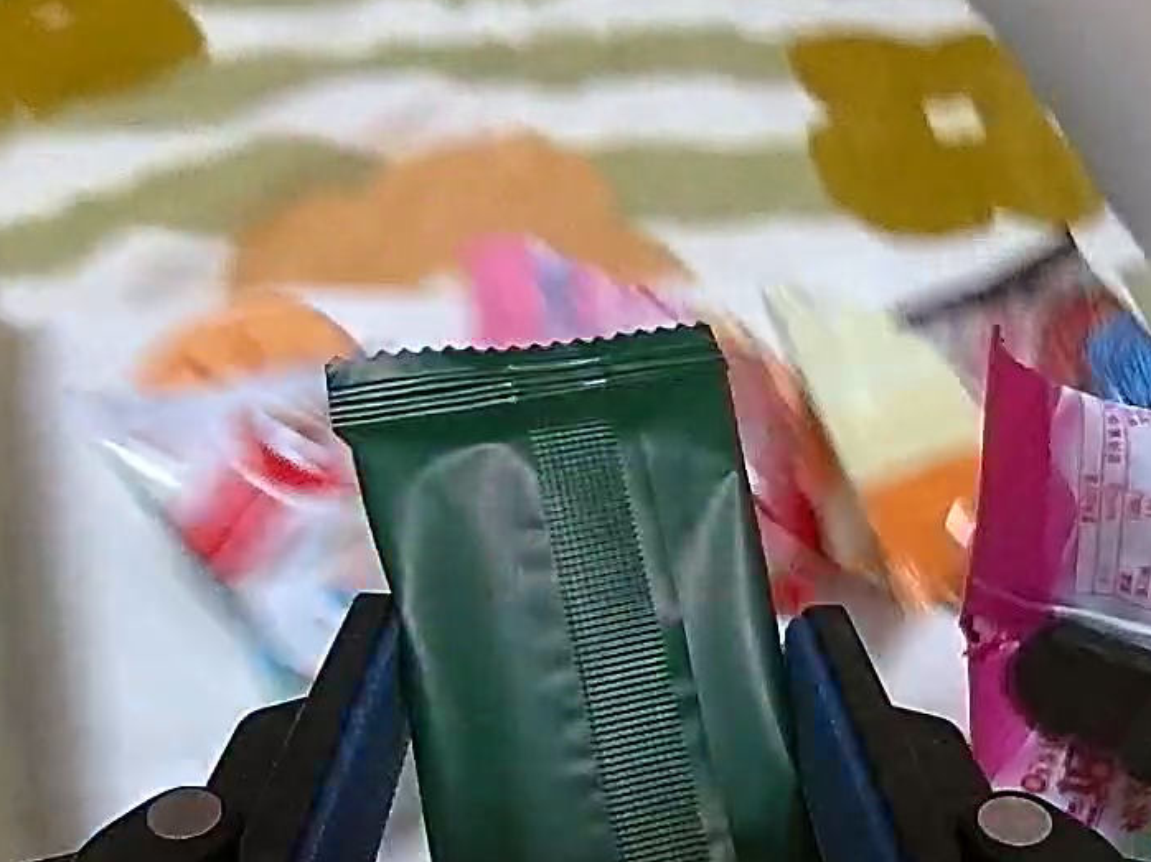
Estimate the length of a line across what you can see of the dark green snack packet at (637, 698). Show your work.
Actual size ~ 4.4 cm
Opposite edges: (412, 742), (788, 670)
Size in the image = sqrt((788 - 412)**2 + (742 - 670)**2) = 383 px
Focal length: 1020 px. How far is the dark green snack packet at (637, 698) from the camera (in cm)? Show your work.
Distance = focal length * actual size / size in the image = 1020 * 4.4 / 383 = 11.7 cm
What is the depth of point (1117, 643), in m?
0.16
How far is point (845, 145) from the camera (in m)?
0.77
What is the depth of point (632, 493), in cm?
11.8
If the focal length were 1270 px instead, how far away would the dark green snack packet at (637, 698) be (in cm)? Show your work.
Distance = focal length * actual size / size in the image = 1270 * 4.4 / 383 = 14.6 cm
